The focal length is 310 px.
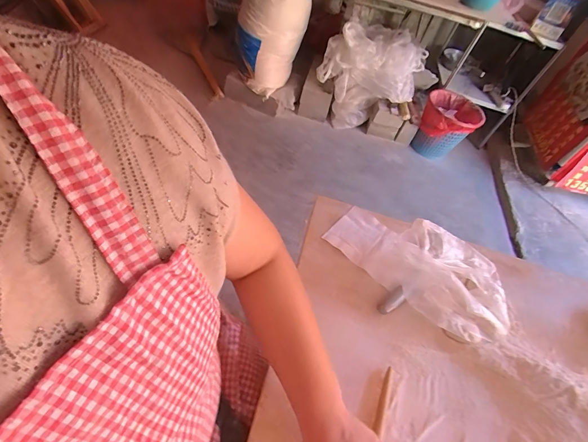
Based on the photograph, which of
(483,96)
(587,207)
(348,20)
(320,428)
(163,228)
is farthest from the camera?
(483,96)

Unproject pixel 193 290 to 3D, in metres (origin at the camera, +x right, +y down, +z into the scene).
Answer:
(-0.071, 0.049, 0.223)

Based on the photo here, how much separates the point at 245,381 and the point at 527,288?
18.76 inches

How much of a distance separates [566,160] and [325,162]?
31.64 inches

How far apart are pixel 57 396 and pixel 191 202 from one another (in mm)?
122

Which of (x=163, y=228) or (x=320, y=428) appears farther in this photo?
(x=320, y=428)

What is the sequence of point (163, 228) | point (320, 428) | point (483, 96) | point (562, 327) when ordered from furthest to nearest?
point (483, 96), point (562, 327), point (320, 428), point (163, 228)

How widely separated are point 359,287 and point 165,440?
347 millimetres

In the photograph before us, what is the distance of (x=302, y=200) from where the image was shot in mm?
1209

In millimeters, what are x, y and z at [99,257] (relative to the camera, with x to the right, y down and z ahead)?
(-105, 20, 169)

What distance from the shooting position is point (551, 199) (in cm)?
108.1

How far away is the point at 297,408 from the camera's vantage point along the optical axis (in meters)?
0.334

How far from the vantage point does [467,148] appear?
4.413ft

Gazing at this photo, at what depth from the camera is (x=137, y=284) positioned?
0.178 m

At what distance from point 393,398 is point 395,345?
6.8cm

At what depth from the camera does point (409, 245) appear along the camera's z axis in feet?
1.537

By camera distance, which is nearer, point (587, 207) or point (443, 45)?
point (587, 207)

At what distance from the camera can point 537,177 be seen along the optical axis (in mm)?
1181

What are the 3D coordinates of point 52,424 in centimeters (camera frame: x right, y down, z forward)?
(-12.1, 10.1, 15.7)

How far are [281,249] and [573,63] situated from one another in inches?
44.06

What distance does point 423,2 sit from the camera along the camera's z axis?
74.1 centimetres

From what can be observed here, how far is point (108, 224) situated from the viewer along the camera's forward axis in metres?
0.166

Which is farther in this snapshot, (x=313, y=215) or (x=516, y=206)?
(x=516, y=206)
